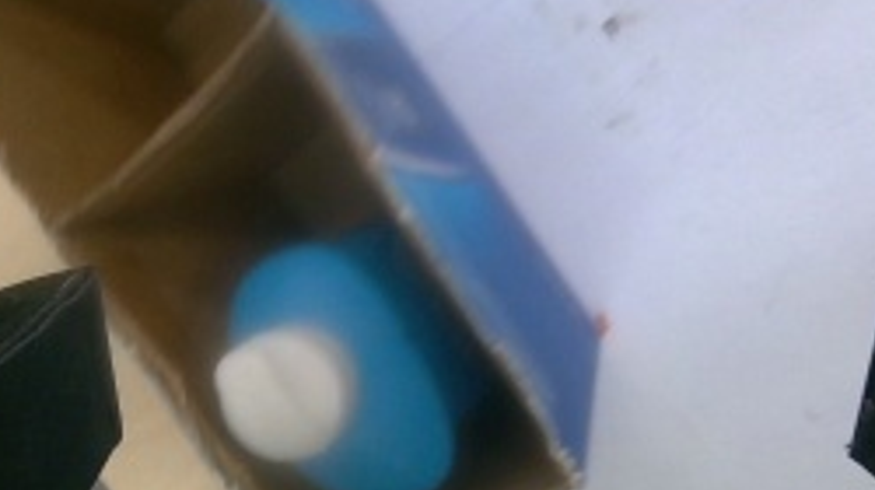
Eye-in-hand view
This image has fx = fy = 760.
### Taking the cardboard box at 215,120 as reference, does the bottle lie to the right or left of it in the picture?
right

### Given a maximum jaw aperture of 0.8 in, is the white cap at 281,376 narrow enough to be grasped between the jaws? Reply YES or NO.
NO

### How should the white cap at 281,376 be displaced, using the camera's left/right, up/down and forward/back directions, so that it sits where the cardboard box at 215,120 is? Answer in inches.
1.1 in left, 2.7 in up, 1.7 in forward

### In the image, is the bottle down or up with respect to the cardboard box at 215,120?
down

